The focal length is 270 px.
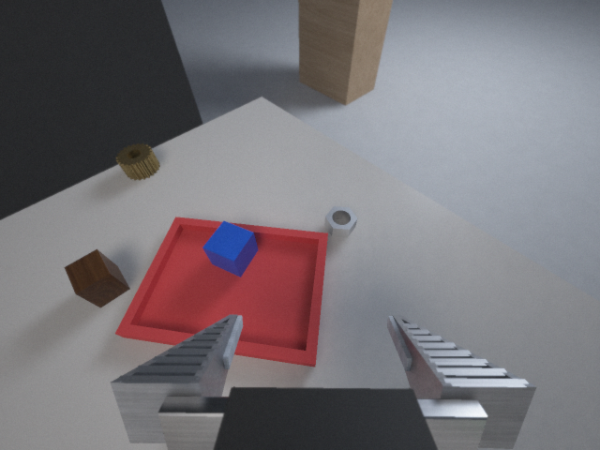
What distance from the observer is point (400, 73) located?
183.2cm

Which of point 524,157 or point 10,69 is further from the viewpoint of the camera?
point 524,157

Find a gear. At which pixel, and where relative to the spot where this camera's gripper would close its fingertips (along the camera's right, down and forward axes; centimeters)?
(139, 164), offset (-17.7, -10.9, 15.9)

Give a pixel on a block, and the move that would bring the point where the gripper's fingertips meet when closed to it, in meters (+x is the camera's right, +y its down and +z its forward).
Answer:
(97, 278), offset (-0.156, -0.005, 0.071)

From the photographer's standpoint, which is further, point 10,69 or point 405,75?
point 405,75

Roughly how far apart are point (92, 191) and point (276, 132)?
0.714 feet

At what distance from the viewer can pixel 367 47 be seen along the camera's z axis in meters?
1.424

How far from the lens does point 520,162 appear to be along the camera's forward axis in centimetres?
129.5

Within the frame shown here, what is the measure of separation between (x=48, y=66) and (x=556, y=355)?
2.377ft

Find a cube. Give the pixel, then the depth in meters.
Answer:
[232,248], 0.207 meters

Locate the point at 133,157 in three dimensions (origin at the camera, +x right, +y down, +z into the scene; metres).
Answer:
(-0.186, -0.075, 0.300)

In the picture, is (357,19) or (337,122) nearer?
(357,19)

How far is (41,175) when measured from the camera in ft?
1.682

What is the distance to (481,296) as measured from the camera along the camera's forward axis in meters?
0.216

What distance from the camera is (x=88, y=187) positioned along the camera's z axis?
0.959ft

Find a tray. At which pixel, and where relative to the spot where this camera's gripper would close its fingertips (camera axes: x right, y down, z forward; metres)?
(217, 292), offset (-0.074, 0.010, 0.091)

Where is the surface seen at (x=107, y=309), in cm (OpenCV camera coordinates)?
(-15.3, 6.7, 21.3)

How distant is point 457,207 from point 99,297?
49.00 inches

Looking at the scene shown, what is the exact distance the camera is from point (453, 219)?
0.261 m

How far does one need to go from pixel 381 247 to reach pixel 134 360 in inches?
8.36

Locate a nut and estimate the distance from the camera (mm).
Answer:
(343,216), 258 mm

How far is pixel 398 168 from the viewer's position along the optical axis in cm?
128.2
